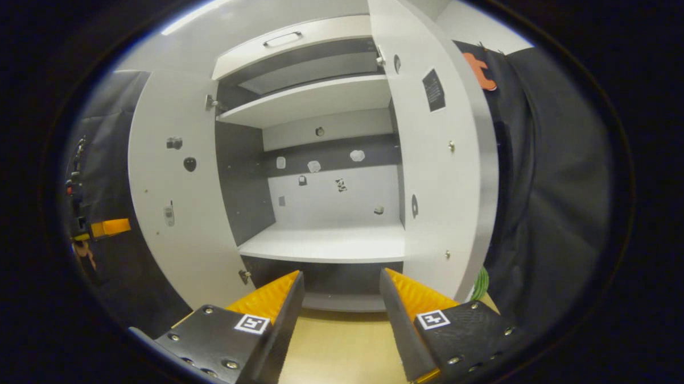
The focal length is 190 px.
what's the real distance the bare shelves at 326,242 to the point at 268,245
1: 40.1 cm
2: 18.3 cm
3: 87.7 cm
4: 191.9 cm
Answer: 2: 18.3 cm
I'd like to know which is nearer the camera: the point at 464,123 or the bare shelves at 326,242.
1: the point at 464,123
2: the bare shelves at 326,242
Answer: 1: the point at 464,123
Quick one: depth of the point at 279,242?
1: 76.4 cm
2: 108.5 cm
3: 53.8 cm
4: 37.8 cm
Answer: 3: 53.8 cm
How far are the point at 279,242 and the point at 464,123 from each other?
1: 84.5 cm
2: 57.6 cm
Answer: 2: 57.6 cm
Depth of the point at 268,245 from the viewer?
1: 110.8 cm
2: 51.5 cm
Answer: 2: 51.5 cm
